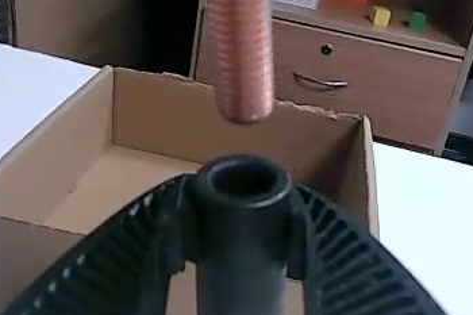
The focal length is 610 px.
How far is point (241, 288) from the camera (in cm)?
12.0
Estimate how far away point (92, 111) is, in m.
0.316
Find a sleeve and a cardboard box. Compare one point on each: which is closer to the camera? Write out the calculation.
Sleeve: at (239, 256), depth ≈ 11.6 cm
Cardboard box: at (22, 203), depth ≈ 25.2 cm
Comparison: 11.6 < 25.2
Closer: sleeve
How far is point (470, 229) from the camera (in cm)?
33.2
